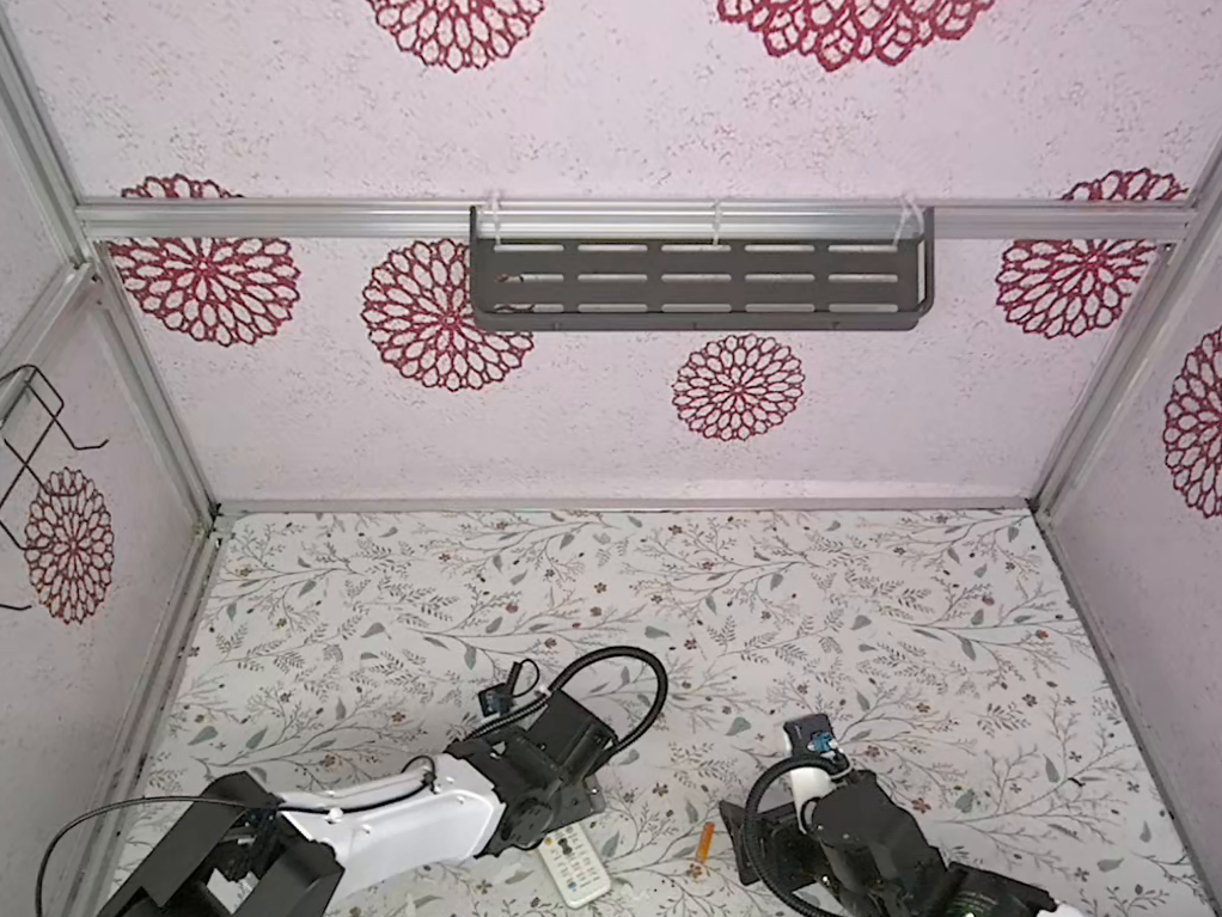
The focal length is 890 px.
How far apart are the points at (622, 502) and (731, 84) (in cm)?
55.6
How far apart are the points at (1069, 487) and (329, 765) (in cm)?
103.6
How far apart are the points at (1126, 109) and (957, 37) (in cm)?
20.1
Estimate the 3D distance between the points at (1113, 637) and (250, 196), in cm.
115.5
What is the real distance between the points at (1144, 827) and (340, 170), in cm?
108.8
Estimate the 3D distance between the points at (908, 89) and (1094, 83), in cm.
18.0
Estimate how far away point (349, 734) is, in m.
1.020
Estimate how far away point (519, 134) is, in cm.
89.8
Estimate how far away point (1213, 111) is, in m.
0.881
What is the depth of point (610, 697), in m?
1.043
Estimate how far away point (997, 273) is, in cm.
102.0
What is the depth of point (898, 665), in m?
1.071
